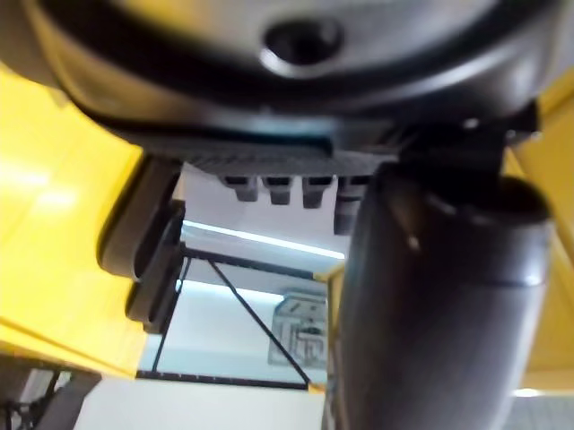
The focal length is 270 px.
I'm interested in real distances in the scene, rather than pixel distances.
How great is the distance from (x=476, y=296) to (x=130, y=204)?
1.296 ft

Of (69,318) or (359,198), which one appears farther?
(69,318)

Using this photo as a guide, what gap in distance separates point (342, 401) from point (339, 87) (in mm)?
73

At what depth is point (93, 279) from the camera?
35.9 cm

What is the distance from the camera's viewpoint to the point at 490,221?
0.137ft

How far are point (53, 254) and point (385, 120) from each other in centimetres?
32.2

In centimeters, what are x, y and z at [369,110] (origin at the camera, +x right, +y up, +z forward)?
(1.2, 2.1, 4.7)

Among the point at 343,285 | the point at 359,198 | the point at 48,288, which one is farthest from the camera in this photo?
the point at 48,288

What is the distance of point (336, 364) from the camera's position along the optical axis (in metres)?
0.07

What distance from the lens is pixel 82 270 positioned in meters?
0.32

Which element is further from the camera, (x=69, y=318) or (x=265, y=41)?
(x=69, y=318)

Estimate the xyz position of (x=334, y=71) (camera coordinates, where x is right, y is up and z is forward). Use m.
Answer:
(0.006, 0.026, 0.045)

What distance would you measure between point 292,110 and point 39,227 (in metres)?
0.28

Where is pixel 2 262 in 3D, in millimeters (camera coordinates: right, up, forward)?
(-208, -24, 183)

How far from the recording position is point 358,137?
2.08 inches

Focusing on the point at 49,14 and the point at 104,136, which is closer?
the point at 49,14

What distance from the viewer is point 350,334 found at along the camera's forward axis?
0.214 ft

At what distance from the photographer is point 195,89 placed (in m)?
0.05

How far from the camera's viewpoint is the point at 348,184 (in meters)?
0.10

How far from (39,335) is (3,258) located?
0.11 metres

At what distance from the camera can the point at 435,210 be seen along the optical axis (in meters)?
0.04

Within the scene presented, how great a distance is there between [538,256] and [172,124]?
0.07 meters

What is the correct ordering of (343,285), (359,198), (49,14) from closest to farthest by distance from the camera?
(49,14) → (343,285) → (359,198)
